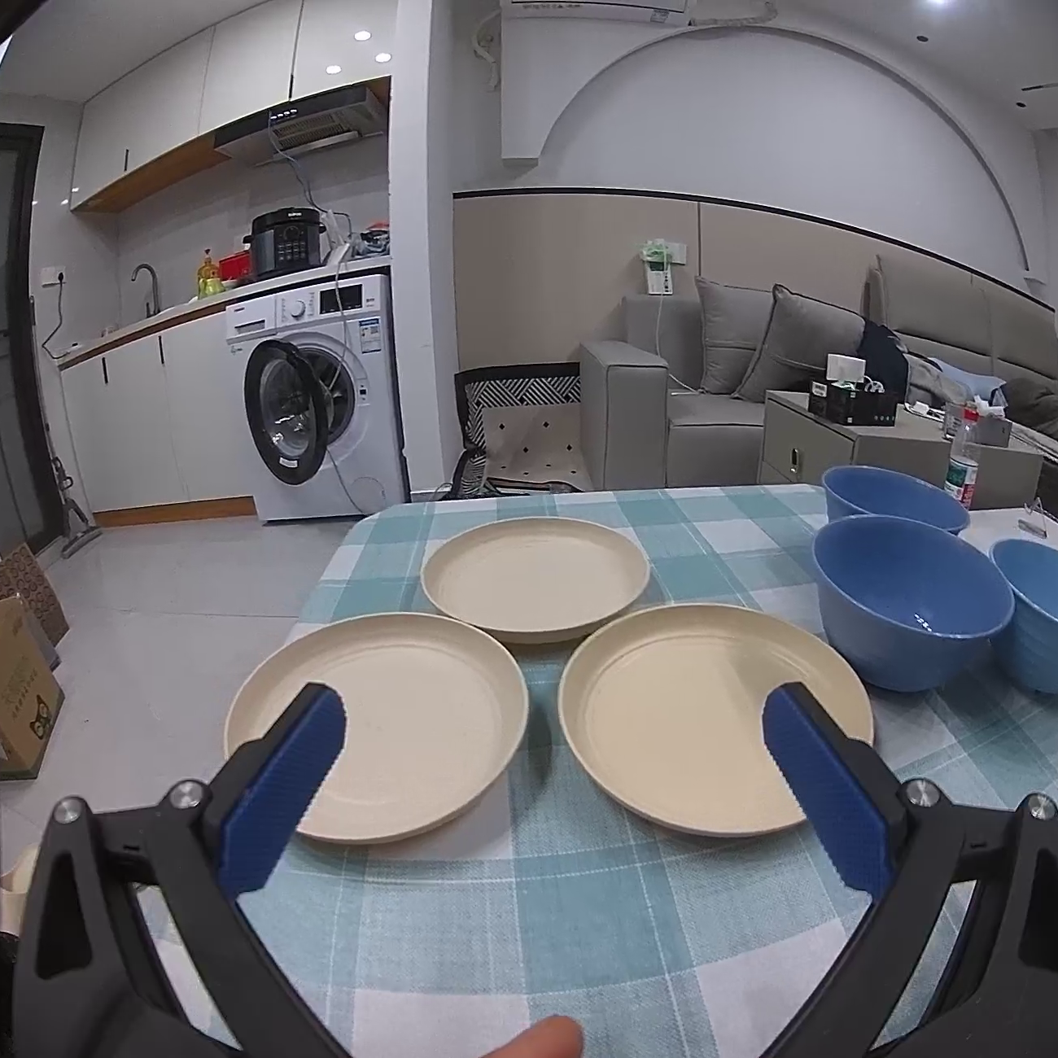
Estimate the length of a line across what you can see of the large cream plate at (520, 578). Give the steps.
Actual size ~ 19.8 cm
Edges: (421, 580), (648, 580)
Size in the image = 648 - 421 = 227 px
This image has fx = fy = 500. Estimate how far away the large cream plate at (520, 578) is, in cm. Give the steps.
Distance = focal length * actual size / size in the image = 500 * 19.8 / 227 = 43.6 cm
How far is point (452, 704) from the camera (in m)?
0.31
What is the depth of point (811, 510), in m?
0.59
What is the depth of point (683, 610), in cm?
36.8
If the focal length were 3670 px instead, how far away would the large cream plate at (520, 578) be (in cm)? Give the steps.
Distance = focal length * actual size / size in the image = 3670 * 19.8 / 227 = 320.1 cm
